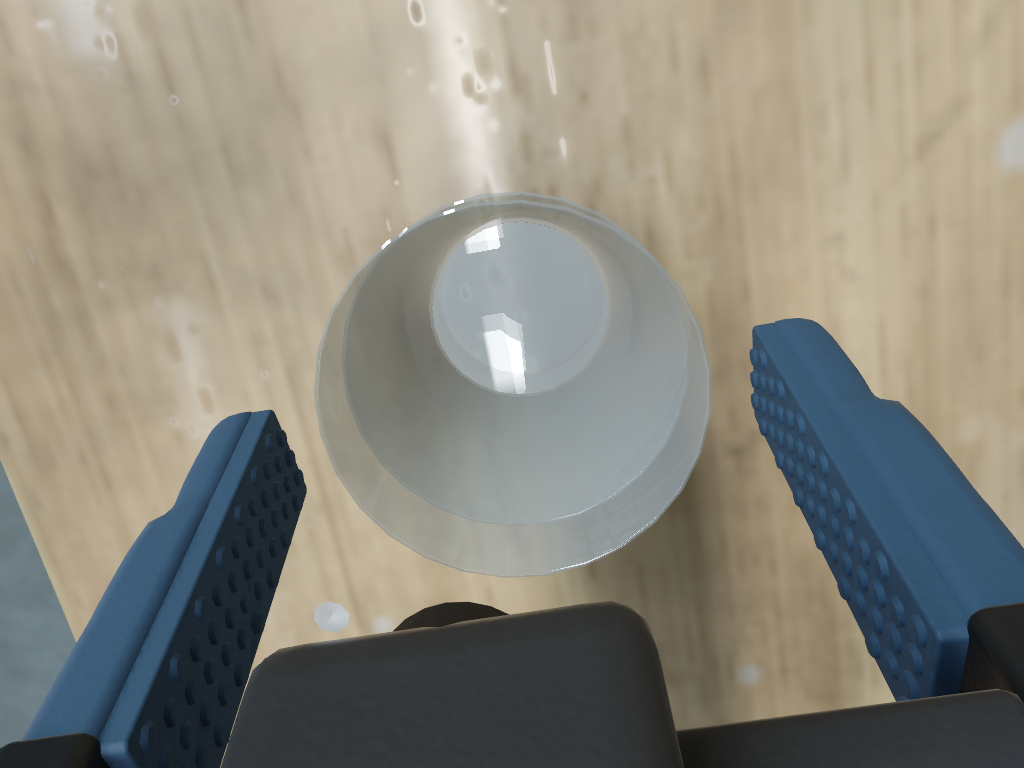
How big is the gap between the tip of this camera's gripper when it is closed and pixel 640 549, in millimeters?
134

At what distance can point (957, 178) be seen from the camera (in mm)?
209

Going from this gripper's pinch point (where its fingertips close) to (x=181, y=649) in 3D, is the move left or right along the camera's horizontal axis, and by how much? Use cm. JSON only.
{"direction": "left", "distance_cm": 3.8}

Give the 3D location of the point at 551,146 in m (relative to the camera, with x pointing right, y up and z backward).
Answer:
(0.011, 0.064, -0.210)

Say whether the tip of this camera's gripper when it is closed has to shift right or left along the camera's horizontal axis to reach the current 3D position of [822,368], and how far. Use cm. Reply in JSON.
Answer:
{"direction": "right", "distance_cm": 4.2}

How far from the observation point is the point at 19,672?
133.8 centimetres

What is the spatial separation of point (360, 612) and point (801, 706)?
0.500 ft

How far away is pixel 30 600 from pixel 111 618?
1460 mm

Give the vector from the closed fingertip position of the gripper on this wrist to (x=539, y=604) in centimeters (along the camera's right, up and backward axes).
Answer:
(0.8, -6.8, -12.5)

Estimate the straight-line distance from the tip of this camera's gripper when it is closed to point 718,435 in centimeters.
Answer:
12.3

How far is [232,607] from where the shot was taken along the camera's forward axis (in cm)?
10.1

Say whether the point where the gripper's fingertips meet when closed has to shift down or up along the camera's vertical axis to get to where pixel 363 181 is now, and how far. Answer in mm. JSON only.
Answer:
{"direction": "up", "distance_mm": 61}

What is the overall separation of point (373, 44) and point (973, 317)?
0.183 meters

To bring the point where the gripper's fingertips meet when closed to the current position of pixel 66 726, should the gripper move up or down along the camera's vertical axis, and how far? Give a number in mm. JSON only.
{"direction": "down", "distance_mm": 30}

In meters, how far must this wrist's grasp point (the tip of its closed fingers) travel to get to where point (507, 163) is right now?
0.106

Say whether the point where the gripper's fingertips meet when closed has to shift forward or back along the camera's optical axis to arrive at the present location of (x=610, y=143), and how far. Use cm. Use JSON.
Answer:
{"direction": "forward", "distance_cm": 8.1}

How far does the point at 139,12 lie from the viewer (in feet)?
0.665

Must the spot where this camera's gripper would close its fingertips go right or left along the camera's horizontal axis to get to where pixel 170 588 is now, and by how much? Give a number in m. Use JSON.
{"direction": "left", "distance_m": 0.042}

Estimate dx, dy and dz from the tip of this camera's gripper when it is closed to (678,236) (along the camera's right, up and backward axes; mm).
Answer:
(46, 46, -88)

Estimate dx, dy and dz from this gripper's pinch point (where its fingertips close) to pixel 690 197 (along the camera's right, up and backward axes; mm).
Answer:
(48, 56, -85)
